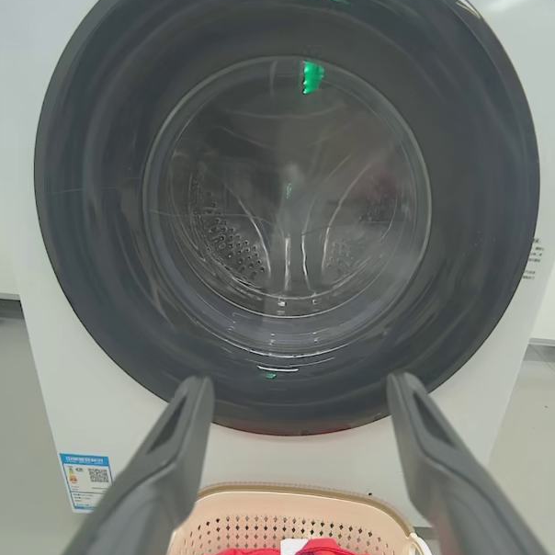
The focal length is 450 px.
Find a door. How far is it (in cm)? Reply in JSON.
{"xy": [89, 198], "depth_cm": 39.4}
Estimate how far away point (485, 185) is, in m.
0.367
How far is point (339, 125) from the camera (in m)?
0.400
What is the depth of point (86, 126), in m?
0.365
